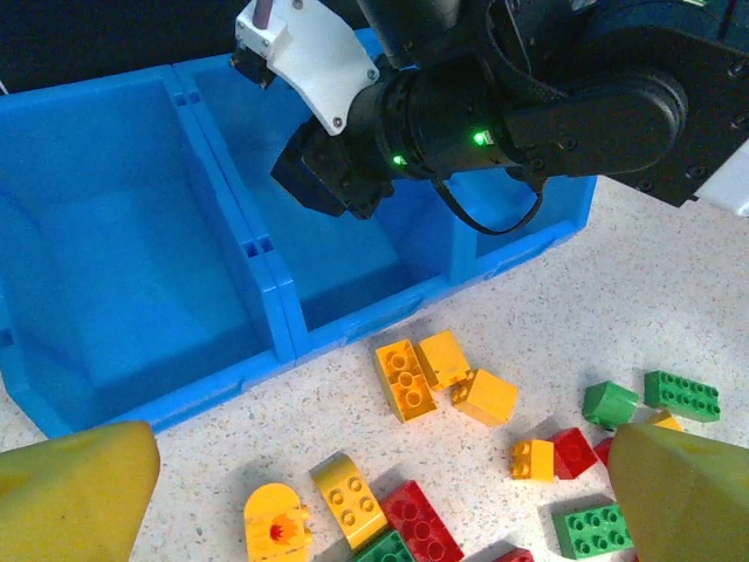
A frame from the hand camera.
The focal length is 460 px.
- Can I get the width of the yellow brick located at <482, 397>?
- Best guess: 4.8cm.
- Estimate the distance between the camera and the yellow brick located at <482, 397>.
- 37.3cm.
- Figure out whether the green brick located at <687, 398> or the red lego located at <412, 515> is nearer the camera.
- Should be the red lego.
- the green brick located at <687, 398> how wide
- 3.4cm wide.
